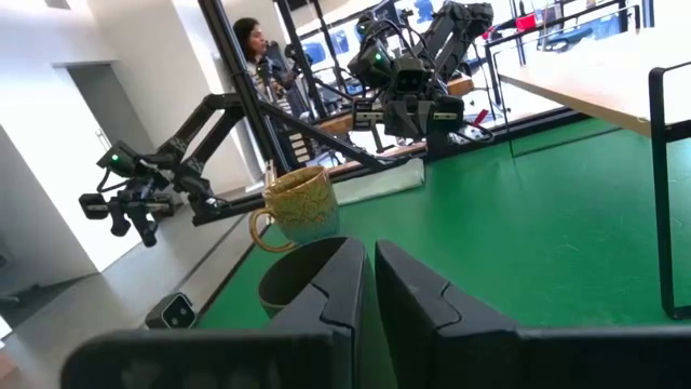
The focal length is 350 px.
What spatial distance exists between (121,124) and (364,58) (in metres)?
3.988

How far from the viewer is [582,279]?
1.042 feet

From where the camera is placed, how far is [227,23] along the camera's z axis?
0.691 meters

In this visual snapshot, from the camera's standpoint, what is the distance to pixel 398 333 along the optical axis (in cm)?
8.3

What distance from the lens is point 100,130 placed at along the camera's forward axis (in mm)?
3436

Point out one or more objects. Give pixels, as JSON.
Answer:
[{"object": "person", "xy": [254, 43]}]

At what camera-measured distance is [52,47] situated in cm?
317.4

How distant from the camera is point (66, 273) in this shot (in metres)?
3.129

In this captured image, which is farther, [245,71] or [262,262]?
[245,71]

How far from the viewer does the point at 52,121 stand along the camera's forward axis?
120.17 inches

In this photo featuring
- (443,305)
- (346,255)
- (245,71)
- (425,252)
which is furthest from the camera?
(245,71)

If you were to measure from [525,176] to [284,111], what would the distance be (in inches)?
19.06

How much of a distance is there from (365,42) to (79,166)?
3568 millimetres

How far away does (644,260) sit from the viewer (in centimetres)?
31.3

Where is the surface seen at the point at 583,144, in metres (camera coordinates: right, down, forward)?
(0.403, -0.087, 0.589)

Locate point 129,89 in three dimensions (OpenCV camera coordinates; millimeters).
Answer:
(-2341, -1154, 3771)

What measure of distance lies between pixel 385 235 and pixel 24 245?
3867mm

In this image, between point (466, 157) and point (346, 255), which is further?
point (466, 157)
